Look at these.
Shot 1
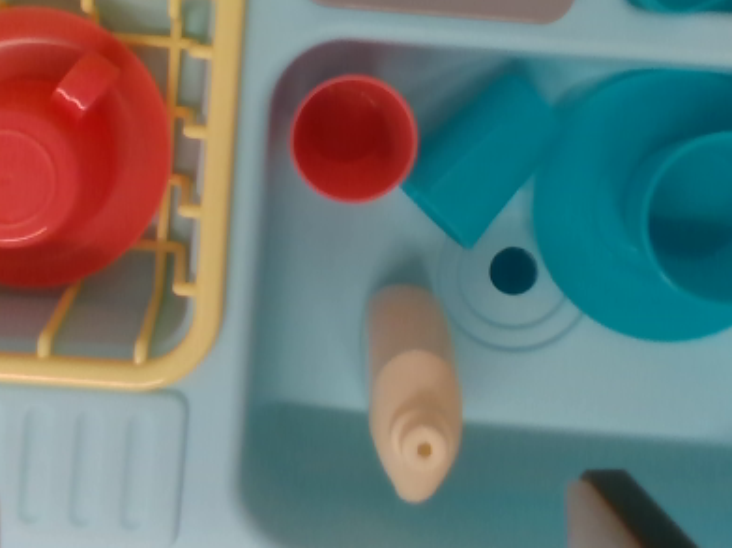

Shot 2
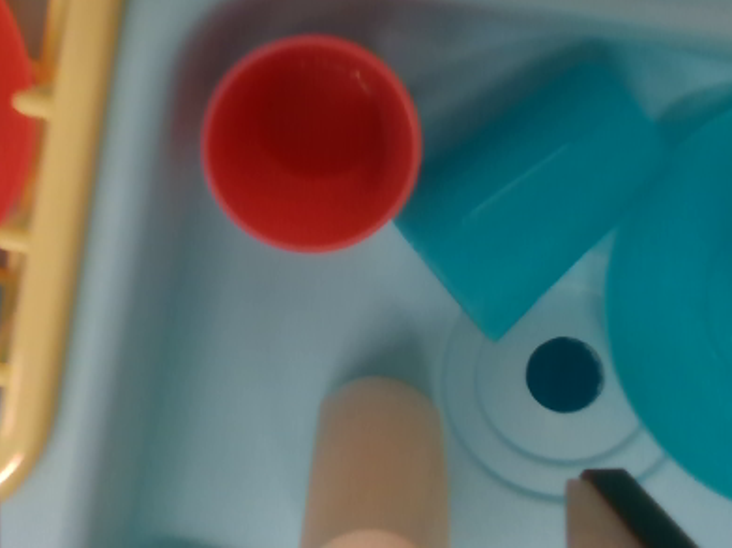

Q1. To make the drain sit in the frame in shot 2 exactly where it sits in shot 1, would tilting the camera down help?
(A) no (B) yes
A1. B

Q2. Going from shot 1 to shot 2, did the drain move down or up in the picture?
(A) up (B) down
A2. B

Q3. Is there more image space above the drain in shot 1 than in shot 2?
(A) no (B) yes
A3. A

